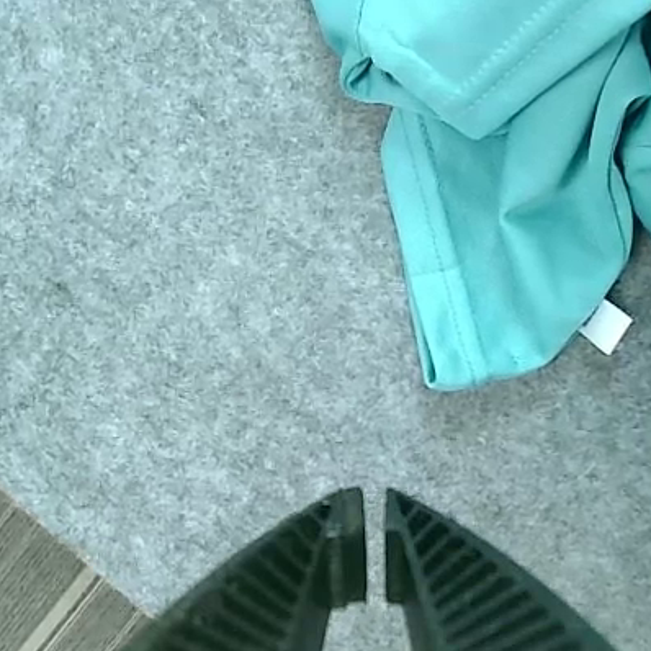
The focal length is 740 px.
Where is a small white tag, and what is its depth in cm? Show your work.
Position in the image: (609, 324)
Opposite edges: (594, 343), (621, 310)
Size in pixels = √((621 - 594)² + (343 - 310)²) = 43 px
True size ≈ 1.3 cm
Distance = focal length · true size / size in pixels = 740 · 1.3 / 43 = 22.4 cm
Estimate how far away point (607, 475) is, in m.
0.25
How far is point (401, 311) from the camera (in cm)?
25.7
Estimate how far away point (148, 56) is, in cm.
25.8
